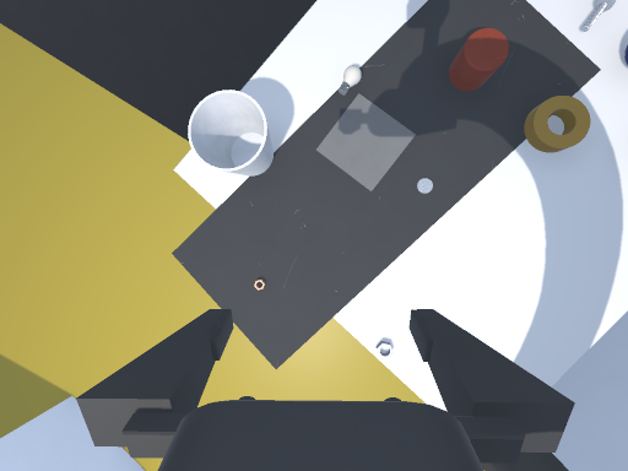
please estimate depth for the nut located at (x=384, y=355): About 15.4 in.
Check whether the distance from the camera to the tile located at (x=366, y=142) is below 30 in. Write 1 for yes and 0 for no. 1
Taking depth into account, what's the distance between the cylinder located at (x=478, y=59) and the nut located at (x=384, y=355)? About 14.8 in.
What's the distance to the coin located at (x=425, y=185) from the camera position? About 15.4 in.
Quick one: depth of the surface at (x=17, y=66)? About 47.3 in.
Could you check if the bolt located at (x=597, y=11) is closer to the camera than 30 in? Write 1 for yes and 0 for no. 1
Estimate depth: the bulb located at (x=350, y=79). About 15.1 in.
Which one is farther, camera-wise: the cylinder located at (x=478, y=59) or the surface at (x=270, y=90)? The surface at (x=270, y=90).
